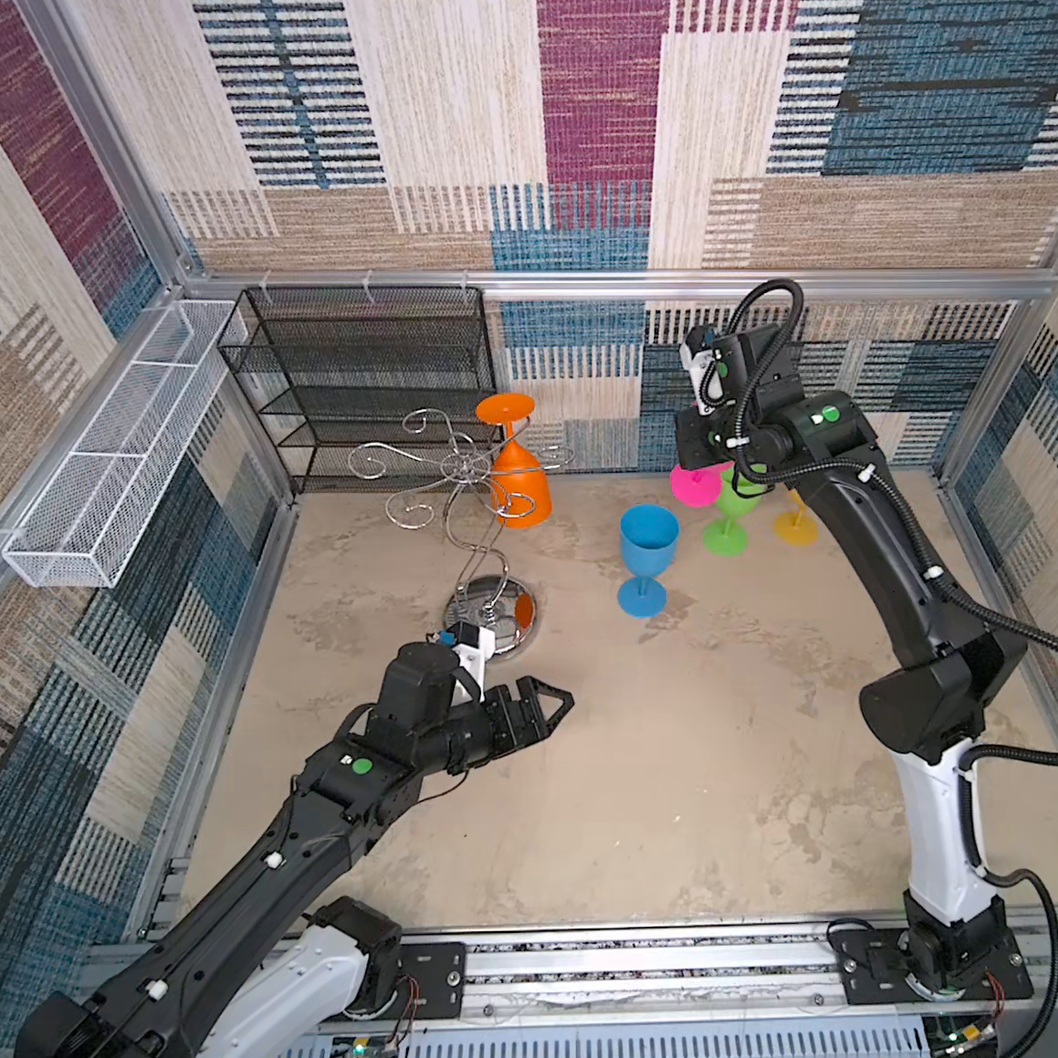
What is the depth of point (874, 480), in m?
0.57
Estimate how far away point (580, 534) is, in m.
1.16
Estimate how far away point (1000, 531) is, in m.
1.15
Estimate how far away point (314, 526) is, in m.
1.19
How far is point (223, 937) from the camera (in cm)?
45.1
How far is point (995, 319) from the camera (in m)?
1.07
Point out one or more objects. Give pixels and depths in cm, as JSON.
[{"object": "orange plastic wine glass", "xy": [521, 492], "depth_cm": 93.6}, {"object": "black wire shelf rack", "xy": [351, 388], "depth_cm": 112.2}, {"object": "aluminium front rail frame", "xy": [744, 1000], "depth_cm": 73.7}, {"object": "chrome wire wine glass rack", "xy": [468, 474], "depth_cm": 79.7}, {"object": "white wire mesh basket", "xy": [89, 522], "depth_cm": 71.8}]
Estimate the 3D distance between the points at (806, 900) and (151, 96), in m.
1.19
